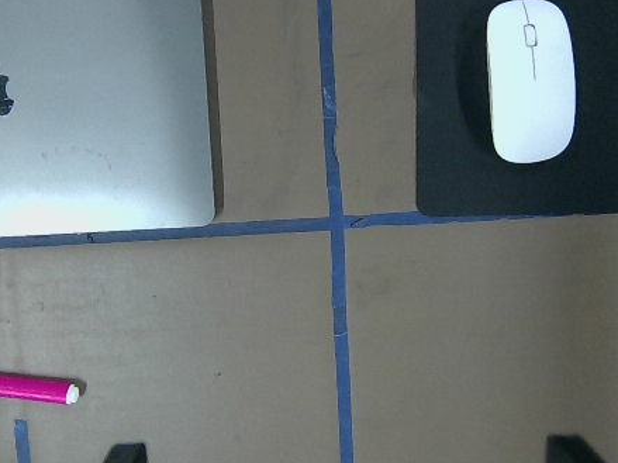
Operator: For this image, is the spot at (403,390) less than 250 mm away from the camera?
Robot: No.
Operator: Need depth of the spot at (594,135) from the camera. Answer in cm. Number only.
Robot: 47.6
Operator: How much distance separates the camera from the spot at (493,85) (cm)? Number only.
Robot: 44.4
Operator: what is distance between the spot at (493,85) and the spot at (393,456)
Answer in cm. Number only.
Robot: 28.5
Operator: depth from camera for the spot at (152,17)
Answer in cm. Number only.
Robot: 45.2
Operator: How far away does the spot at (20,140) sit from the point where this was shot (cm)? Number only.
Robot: 46.0
